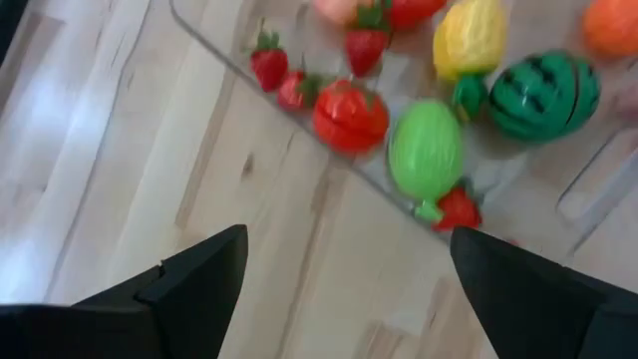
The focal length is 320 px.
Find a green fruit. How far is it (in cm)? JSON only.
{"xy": [426, 145], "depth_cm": 21.8}
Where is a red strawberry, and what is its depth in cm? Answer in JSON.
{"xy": [462, 214], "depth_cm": 22.0}
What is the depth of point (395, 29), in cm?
26.8
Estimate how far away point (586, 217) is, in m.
0.24
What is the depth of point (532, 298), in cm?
7.1
